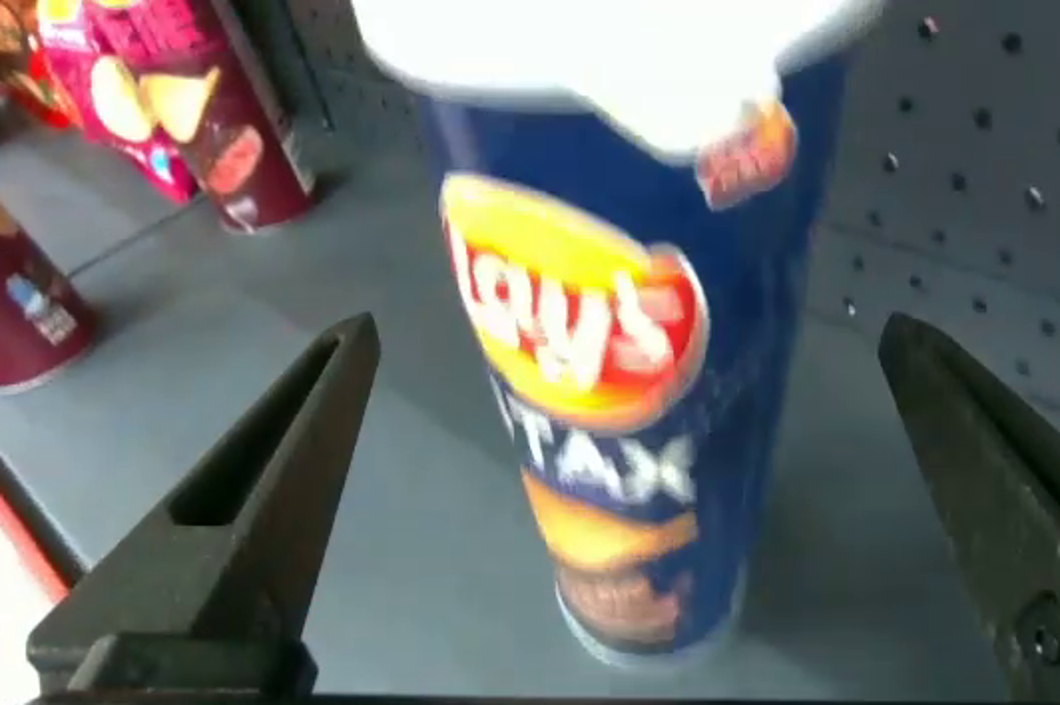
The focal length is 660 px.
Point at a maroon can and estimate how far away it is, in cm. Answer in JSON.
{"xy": [182, 46], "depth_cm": 32.8}
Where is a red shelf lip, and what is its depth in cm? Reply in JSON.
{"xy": [16, 534], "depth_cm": 28.4}
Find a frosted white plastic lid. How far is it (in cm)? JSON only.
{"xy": [668, 62], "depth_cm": 7.4}
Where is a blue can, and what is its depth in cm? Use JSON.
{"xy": [628, 255], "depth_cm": 8.9}
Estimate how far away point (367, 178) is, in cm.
45.1
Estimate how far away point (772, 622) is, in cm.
22.7
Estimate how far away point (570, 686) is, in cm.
22.0
